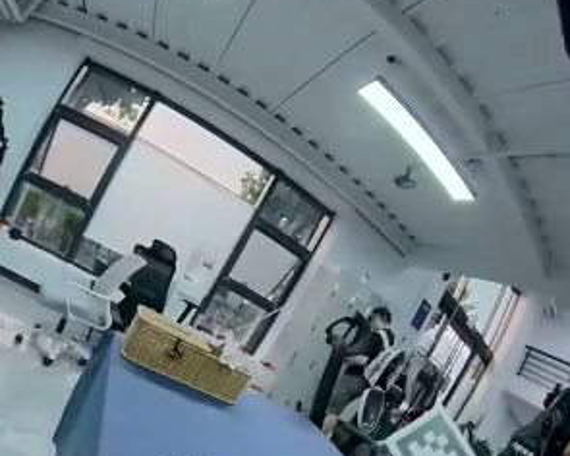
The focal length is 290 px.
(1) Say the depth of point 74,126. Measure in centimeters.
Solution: 275.2
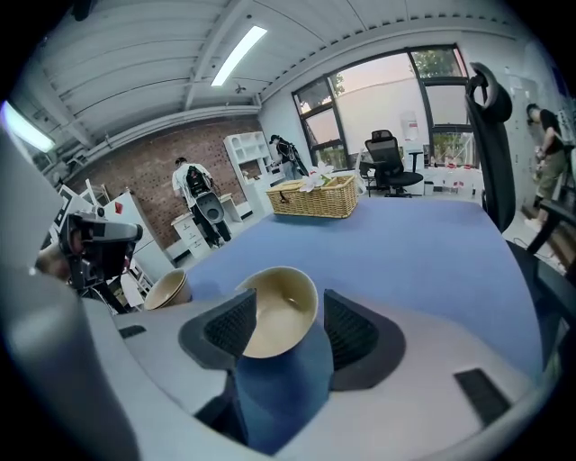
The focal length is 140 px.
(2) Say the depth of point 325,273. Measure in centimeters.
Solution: 21.9
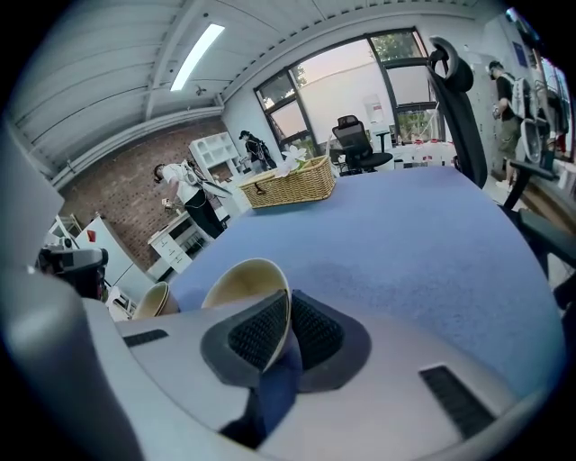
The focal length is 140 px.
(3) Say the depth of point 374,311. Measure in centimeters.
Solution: 11.3
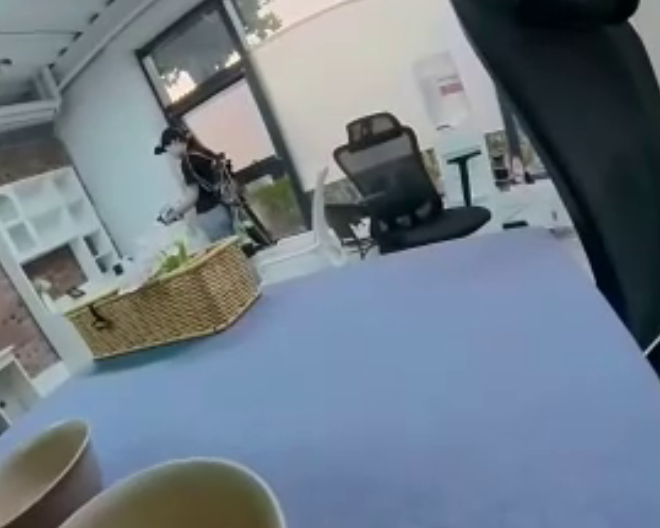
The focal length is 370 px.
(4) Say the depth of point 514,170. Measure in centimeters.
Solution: 267.7
